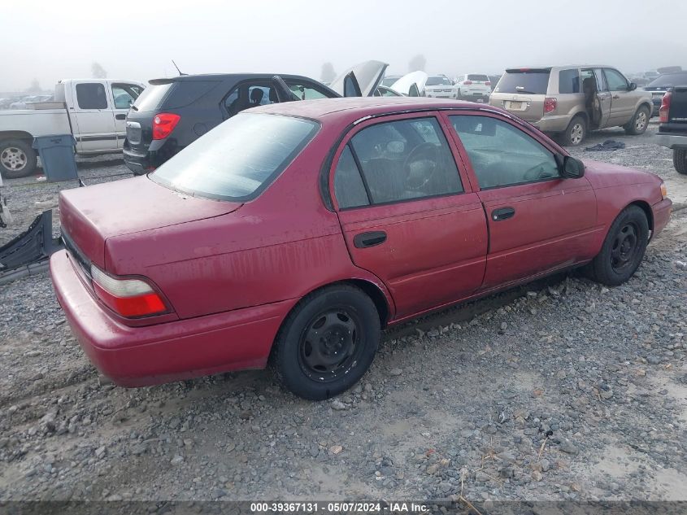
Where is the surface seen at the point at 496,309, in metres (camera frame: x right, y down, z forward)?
(1.20, 0.41, 4.31)

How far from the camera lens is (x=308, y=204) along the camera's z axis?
293 cm

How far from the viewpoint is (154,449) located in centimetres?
281

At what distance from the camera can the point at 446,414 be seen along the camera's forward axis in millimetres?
3076

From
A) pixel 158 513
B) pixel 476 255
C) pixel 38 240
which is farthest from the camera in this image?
pixel 38 240

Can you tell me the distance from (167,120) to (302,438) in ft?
17.0

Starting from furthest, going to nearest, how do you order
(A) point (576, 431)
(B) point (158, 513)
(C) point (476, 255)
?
1. (C) point (476, 255)
2. (A) point (576, 431)
3. (B) point (158, 513)

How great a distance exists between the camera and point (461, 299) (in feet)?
12.1

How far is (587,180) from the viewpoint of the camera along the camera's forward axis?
4121 mm

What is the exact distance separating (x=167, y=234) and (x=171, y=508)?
1231mm

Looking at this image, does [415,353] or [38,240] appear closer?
[415,353]

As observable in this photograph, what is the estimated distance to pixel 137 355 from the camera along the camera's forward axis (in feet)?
8.31

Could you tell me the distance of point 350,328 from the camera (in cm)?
316

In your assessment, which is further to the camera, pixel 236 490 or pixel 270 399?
pixel 270 399

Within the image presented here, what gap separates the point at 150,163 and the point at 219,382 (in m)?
4.26

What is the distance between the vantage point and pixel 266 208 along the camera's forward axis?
2824 millimetres

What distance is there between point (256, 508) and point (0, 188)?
9.28m

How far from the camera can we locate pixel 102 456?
9.05ft

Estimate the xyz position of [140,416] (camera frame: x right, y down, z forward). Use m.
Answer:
(-1.14, 0.89, 3.08)

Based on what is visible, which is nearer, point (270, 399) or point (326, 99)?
point (270, 399)

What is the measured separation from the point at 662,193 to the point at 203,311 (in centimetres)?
409

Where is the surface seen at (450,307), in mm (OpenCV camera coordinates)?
(769, 361, 3938)

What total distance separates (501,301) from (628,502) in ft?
6.94
